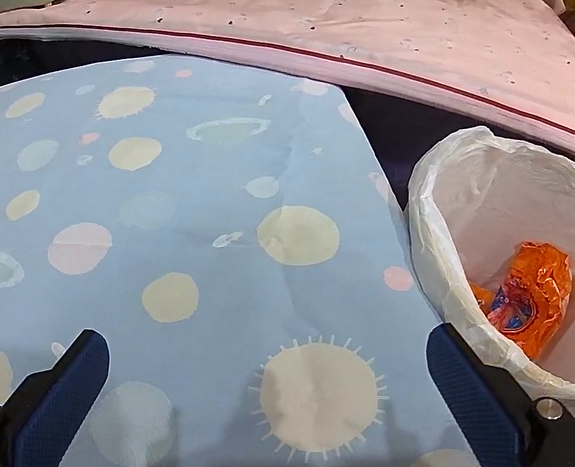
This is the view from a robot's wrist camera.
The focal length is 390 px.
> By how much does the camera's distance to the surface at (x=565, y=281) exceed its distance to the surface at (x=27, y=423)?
about 26.4 centimetres
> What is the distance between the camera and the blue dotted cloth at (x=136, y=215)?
about 26.2 centimetres
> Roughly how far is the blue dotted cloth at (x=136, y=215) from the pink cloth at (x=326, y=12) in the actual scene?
about 39.2 centimetres
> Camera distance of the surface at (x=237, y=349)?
about 20.3 centimetres
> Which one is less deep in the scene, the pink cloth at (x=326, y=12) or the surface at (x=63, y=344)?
the surface at (x=63, y=344)
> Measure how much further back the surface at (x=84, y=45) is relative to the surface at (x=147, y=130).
about 14.3 centimetres
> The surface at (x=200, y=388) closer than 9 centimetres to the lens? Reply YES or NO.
NO
